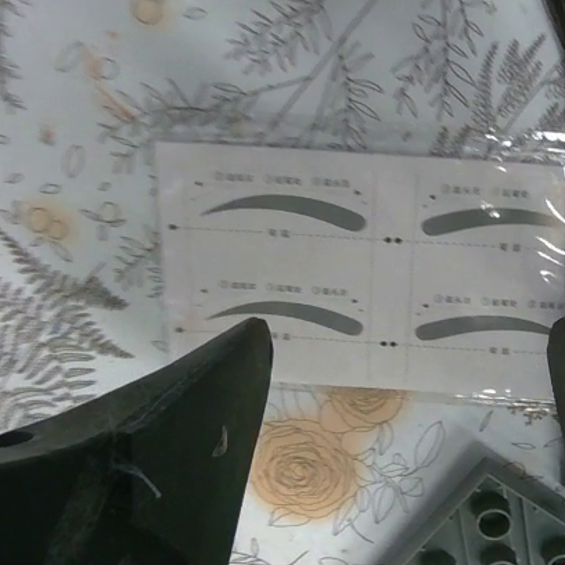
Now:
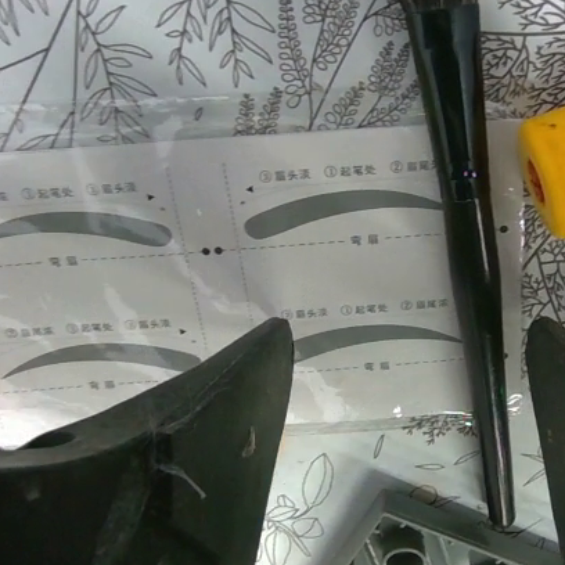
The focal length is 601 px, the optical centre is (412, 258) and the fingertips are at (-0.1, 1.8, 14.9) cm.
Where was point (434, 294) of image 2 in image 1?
[555, 297]
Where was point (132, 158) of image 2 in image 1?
[351, 162]
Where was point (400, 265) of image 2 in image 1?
[533, 271]
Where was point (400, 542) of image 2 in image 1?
[493, 505]
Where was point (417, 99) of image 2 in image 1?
out of view
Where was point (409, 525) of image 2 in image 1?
[504, 489]
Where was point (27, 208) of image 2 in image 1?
[264, 189]
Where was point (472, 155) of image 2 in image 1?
out of view
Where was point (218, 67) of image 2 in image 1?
[428, 105]
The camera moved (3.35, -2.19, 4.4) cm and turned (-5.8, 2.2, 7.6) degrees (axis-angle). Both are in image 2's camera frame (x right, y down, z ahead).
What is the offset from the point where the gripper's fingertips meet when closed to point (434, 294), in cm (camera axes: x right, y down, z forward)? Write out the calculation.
In image 1: (555, 297)
Lens distortion: small
Corrected for the turn = (555, 297) rotated by (5.8, -2.2, -7.6) degrees = (531, 219)
Parallax in x = 531 - 434 = 97 px
Pixels from centre = 531 - 412 = 119 px
Depth = (focal length * move right - pixels from centre * move ahead) / parallax = (601 * 3.35 - 119 * 4.4) / 97 = (2013.35 - 523.6) / 97 = 1489.75 / 97 = 15.4 cm
Right of the camera = (x - centre x) * depth / focal length = (434 - 412) * 15.4 / 601 = 0.6 cm
Down from the camera = (y - centre y) * depth / focal length = (294 - 258) * 15.4 / 601 = 0.9 cm
From the fingertips = (right, down, depth) - fingertips = (0.6, 0.9, 15.4) - (-0.1, 1.8, 14.9) = (0.7, -0.9, 0.5) cm
Between the fingers? maybe
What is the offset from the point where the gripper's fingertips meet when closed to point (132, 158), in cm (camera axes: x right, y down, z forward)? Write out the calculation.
In image 1: (351, 162)
Lens distortion: small
Corrected for the turn = (351, 162) rotated by (5.8, -2.2, -7.6) degrees = (309, 109)
Parallax in x = 309 - 132 = 177 px
Pixels from centre = 309 - 412 = -103 px
Depth = (focal length * move right - pixels from centre * move ahead) / parallax = (601 * 3.35 - (-103) * 4.4) / 177 = (2013.35 - (-453.2)) / 177 = 2466.55 / 177 = 13.9 cm
Right of the camera = (x - centre x) * depth / focal length = (132 - 412) * 13.9 / 601 = -6.5 cm
Down from the camera = (y - centre y) * depth / focal length = (158 - 258) * 13.9 / 601 = -2.3 cm
From the fingertips = (right, down, depth) - fingertips = (-6.5, -2.3, 13.9) - (-0.1, 1.8, 14.9) = (-6.4, -4.1, -1.0) cm
Between the fingers? no
